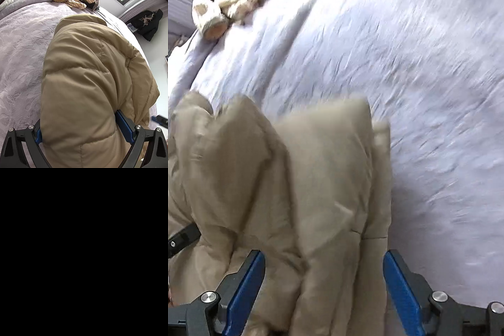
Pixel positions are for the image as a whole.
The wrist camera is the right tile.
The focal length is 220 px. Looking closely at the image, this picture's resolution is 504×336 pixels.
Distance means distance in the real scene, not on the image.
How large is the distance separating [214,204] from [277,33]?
35.3cm

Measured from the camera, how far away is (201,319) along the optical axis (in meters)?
0.052

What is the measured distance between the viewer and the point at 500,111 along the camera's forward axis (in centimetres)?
14.5

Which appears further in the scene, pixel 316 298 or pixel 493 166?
pixel 493 166

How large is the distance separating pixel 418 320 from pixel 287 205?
0.325 feet

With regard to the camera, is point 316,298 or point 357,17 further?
point 357,17

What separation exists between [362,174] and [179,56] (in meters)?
1.451

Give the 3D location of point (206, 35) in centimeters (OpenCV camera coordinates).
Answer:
(-46.0, -51.8, 59.9)

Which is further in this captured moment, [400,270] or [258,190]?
[258,190]

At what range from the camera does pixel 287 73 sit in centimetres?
30.7

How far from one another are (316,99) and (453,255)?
22.1 cm

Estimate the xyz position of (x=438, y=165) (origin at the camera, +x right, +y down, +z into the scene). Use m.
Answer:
(0.085, -0.004, 0.168)

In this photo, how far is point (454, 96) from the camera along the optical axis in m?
0.171

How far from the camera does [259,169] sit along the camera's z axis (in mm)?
140

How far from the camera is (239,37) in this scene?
1.526 ft

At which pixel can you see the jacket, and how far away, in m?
(294, 212), 0.128 m

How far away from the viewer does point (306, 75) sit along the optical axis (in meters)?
0.284

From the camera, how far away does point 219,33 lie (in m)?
0.609
